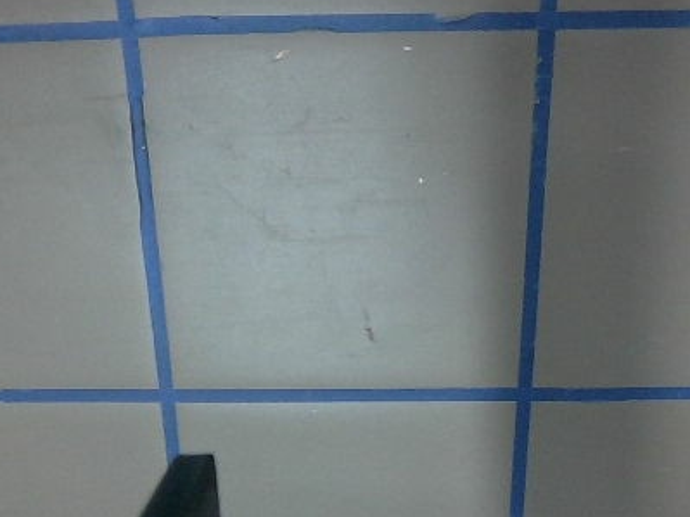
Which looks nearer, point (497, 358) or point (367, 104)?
point (367, 104)

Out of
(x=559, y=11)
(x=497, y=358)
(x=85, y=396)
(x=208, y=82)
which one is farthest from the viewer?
(x=85, y=396)

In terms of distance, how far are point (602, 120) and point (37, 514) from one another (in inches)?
18.56

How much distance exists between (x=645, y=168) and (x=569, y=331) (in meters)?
0.113

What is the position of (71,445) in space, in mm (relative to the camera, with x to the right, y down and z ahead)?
(-188, 129, 570)

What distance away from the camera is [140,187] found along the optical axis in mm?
504

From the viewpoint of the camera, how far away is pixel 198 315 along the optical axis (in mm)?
530

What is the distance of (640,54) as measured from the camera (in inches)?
17.82

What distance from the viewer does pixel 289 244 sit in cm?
50.9

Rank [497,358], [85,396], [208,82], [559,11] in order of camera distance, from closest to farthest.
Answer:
[559,11] → [208,82] → [497,358] → [85,396]

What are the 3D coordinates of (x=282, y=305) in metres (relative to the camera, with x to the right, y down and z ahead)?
(-0.040, 0.030, 0.523)

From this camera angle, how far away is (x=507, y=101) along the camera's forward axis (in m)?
0.468

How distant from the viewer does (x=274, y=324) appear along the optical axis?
527mm

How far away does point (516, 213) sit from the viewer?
1.606 ft

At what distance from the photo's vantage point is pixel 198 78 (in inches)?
18.87

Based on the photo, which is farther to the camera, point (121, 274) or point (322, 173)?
point (121, 274)

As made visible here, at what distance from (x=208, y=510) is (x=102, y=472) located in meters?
0.473

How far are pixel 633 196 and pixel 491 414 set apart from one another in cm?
17.1

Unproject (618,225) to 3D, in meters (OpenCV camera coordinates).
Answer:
(0.167, -0.020, 0.486)

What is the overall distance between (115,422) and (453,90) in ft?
1.039

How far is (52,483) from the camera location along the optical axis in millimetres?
581

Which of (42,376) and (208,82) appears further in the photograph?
(42,376)

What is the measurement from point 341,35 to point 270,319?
18.3 centimetres
